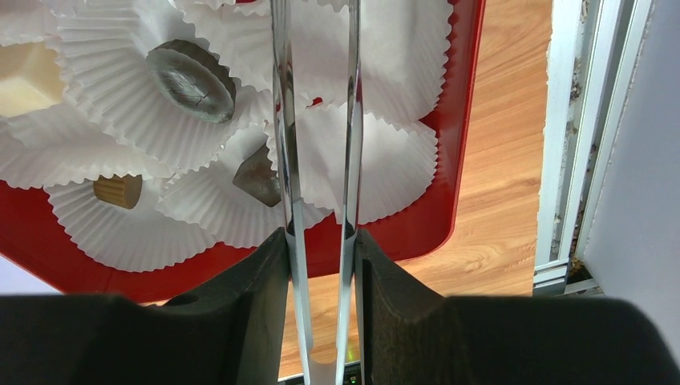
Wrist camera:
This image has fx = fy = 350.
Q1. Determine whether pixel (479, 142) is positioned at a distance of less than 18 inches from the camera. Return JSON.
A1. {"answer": true}

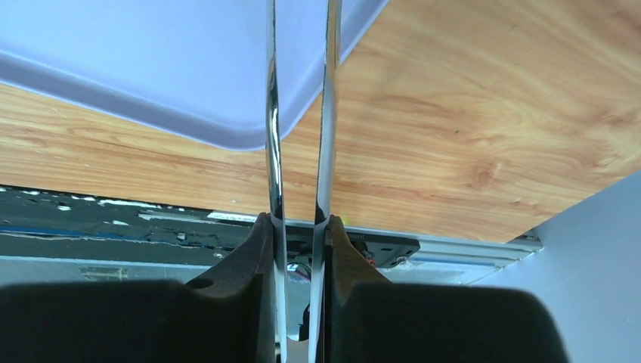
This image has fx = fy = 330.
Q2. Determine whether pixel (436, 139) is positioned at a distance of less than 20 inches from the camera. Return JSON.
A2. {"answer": true}

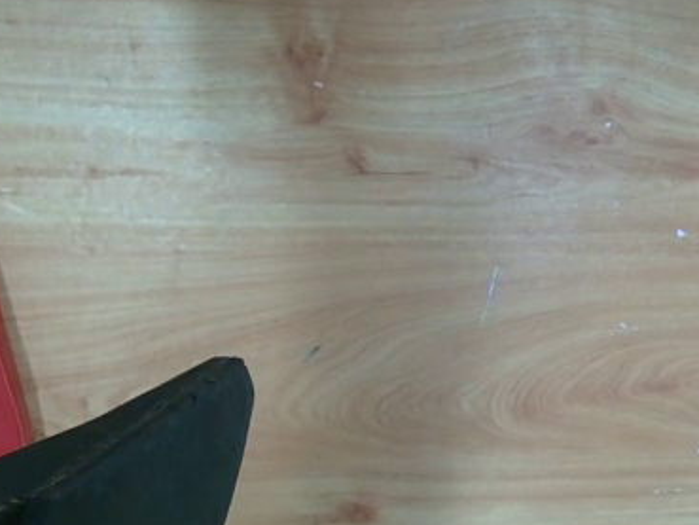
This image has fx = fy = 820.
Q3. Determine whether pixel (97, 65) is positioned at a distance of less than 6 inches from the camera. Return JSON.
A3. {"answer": false}

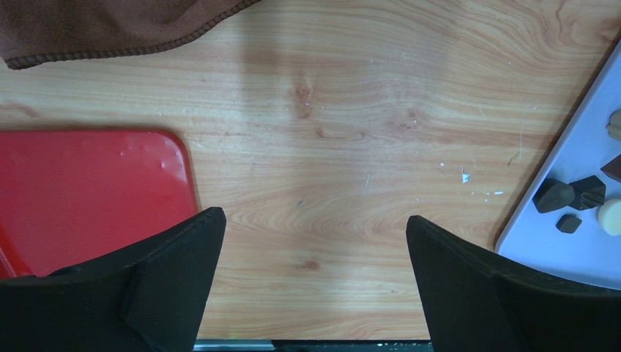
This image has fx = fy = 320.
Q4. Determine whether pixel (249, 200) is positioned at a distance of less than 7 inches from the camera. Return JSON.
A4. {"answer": false}

